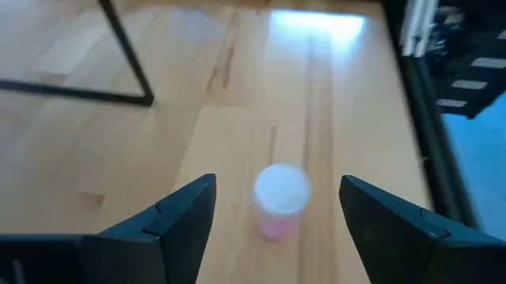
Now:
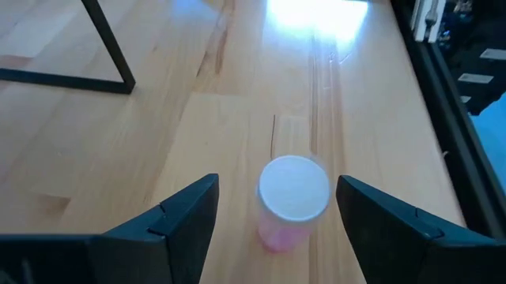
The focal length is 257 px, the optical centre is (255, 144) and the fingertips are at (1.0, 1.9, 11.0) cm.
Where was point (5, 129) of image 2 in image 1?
[49, 137]
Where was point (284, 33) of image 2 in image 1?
[285, 48]
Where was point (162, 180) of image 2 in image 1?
[179, 182]
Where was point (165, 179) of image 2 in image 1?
[181, 181]
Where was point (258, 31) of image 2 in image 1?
[261, 47]
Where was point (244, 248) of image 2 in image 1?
[245, 238]
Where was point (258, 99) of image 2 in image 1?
[260, 110]
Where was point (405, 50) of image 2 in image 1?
[396, 62]
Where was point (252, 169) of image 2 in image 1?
[253, 171]
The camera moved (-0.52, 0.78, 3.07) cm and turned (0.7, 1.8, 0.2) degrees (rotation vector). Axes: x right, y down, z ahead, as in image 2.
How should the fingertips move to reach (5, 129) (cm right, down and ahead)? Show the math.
Same point in image 1: (49, 137)
Lens distortion: small
Corrected for the turn = (49, 137) rotated by (-0.7, -1.8, -0.2) degrees = (35, 141)
Parallax in x = 35 - 5 = 30 px
Pixels from centre = 35 - 255 = -220 px
Depth = (focal length * move right - pixels from centre * move ahead) / parallax = (257 * (-0.52) - (-220) * 3.07) / 30 = (-133.64 - (-675.4)) / 30 = 541.76 / 30 = 18.1 cm
Right of the camera ~ -17.9 cm
Down from the camera ~ -1.0 cm
Offset = (right, down, depth) - fingertips = (-17.9, -1.0, 18.1) - (1.0, 1.9, 11.0) = (-18.9, -2.9, 7.1) cm
Would the fingertips close on that exact spot? no
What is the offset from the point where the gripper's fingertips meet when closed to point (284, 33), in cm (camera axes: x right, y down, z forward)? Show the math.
Same point in image 1: (285, 48)
Lens distortion: small
Corrected for the turn = (285, 48) rotated by (-0.7, -1.8, -0.2) degrees = (276, 52)
Parallax in y = 52 - 33 = 19 px
Pixels from centre = 52 - 144 = -92 px
Depth = (focal length * move down - pixels from centre * move ahead) / parallax = (257 * 0.78 - (-92) * 3.07) / 19 = (200.46 - (-282.44)) / 19 = 482.9 / 19 = 25.4 cm
Right of the camera = (x - centre x) * depth / focal length = (284 - 255) * 25.4 / 257 = 2.9 cm
Down from the camera = (y - centre y) * depth / focal length = (33 - 144) * 25.4 / 257 = -11.0 cm
Offset = (right, down, depth) - fingertips = (2.9, -11.0, 25.4) - (1.0, 1.9, 11.0) = (1.9, -12.9, 14.4) cm
Would the fingertips close on that exact spot? no
